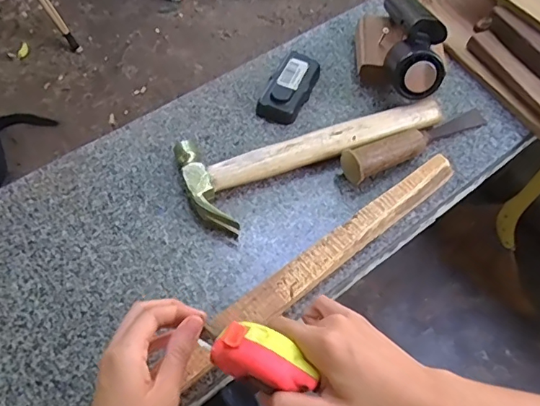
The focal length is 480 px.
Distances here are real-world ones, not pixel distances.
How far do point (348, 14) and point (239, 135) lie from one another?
27.3 centimetres

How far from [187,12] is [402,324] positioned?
1655 millimetres

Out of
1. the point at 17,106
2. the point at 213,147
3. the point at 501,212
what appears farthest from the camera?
the point at 17,106

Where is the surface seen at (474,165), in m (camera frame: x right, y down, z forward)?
(0.244, -0.045, 0.570)

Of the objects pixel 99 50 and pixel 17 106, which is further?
pixel 99 50

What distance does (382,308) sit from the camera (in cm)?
113.0

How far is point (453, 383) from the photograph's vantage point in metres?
0.330

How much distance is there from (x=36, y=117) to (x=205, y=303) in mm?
1533

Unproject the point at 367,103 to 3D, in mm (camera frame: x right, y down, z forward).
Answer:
(124, -127, 610)

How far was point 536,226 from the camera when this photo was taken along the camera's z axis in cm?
122.6

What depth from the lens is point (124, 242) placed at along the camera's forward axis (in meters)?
0.492

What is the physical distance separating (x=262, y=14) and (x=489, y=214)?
4.983 ft

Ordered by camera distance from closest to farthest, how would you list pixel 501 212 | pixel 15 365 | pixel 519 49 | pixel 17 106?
pixel 15 365 → pixel 519 49 → pixel 501 212 → pixel 17 106

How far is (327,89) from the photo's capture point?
0.617 m

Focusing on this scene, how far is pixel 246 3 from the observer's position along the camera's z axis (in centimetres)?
222.5

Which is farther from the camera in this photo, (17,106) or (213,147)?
(17,106)

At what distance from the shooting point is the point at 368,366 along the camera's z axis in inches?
12.26

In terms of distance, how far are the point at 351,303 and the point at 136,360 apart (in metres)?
0.867

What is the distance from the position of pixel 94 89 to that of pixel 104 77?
0.078 metres

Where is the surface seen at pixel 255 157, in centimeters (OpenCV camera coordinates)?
(-1.6, -4.9, 52.1)

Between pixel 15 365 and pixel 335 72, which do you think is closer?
pixel 15 365

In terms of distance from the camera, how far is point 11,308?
449 millimetres

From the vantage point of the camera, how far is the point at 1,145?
1.654 metres
